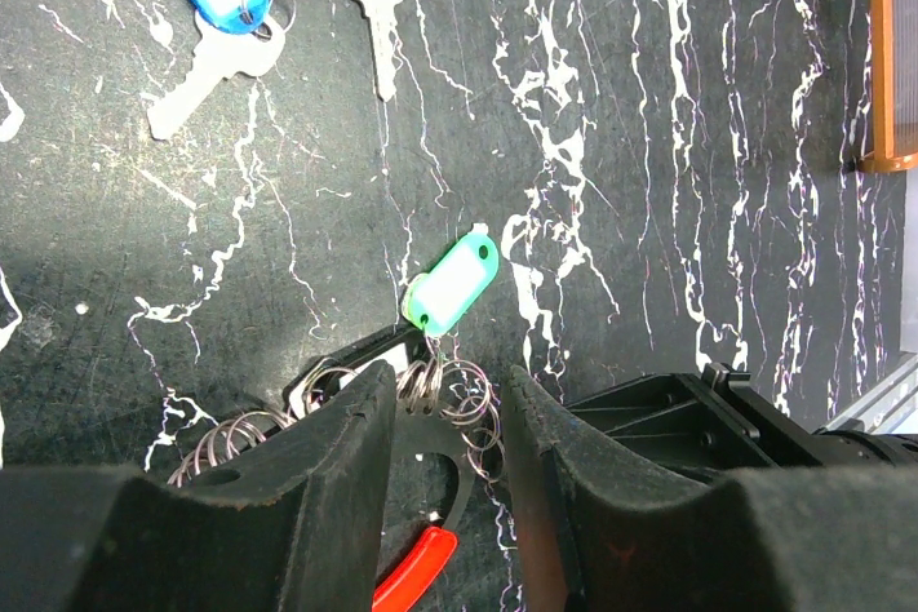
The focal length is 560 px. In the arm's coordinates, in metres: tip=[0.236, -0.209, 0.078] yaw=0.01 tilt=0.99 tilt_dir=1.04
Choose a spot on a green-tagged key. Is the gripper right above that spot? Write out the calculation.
Green-tagged key: pixel (447, 288)
Where the gripper would land: (338, 345)
Offset right in the picture ≈ 0.043 m
Offset up in the picture ≈ 0.020 m
Picture right, in the arm's axes = (cos(yaw), sin(yaw)) = (cos(0.01), sin(0.01)) = (1.000, 0.010)
Picture up, in the arm's axes = (-sin(yaw), cos(yaw)) = (-0.010, 1.000)
Move = offset right · picture right + offset up · picture up = 0.043 · (1.000, 0.010) + 0.020 · (-0.010, 1.000) = (0.043, 0.020) m
New position = tip + move = (0.236, -0.209) + (0.043, 0.020) = (0.279, -0.189) m
Distance to move = √(0.043² + 0.020²) = 0.047 m
Lined up (within 0.02 m)? 0.047 ≥ 0.02, so no
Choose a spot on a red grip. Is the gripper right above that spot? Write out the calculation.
Red grip: pixel (406, 585)
Where the gripper would land: (338, 345)
Offset right in the picture ≈ 0.024 m
Offset up in the picture ≈ -0.095 m
Picture right, in the arm's axes = (cos(yaw), sin(yaw)) = (cos(0.01), sin(0.01)) = (1.000, 0.010)
Picture up, in the arm's axes = (-sin(yaw), cos(yaw)) = (-0.010, 1.000)
Move = offset right · picture right + offset up · picture up = 0.024 · (1.000, 0.010) + (-0.095) · (-0.010, 1.000) = (0.025, -0.095) m
New position = tip + move = (0.236, -0.209) + (0.025, -0.095) = (0.261, -0.304) m
Distance to move = √(0.025² + (-0.095)²) = 0.098 m
Lined up (within 0.02 m)? 0.098 ≥ 0.02, so no
